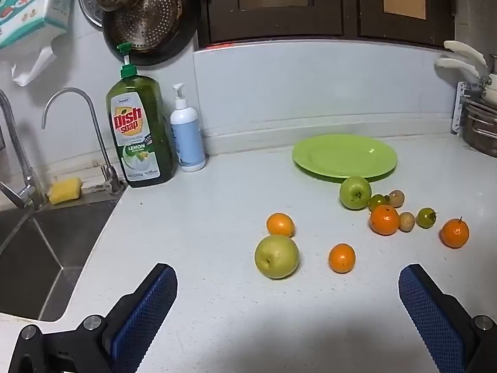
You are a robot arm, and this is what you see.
> Seen from the camera, is the motion left or right when the hand shifts sideways from where the green apple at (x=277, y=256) is to where the yellow sponge is?
Left.
> Which half of a mirrored copy of this photo contains the yellow sponge, right or left?
Right.
> If I pad the canvas so the lime-green plate at (x=340, y=156) ends up centred, which side needs the extra padding, right or left?
Right.
> After exchanging the positions of the green apple and the yellow sponge, would the camera see the yellow sponge as the nearer of the two?
Yes.
